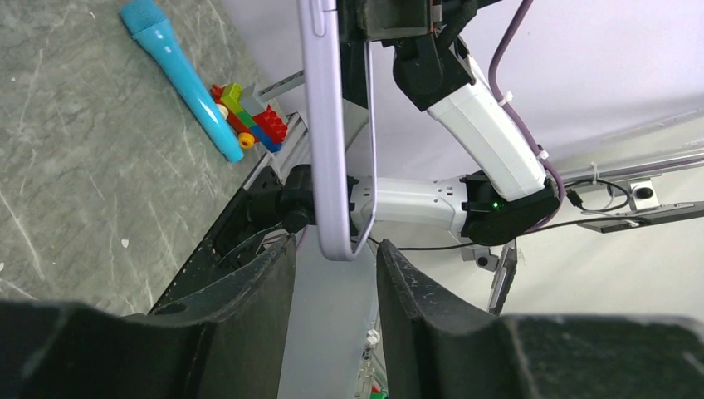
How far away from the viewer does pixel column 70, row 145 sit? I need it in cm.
~36.0 centimeters
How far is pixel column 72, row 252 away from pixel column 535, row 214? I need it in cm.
~50.1 centimeters
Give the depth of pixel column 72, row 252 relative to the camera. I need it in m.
~0.343 meters
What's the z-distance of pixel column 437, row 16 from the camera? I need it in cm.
~22.2 centimeters
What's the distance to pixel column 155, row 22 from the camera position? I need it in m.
~0.430 meters
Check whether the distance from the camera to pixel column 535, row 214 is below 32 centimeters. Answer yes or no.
No
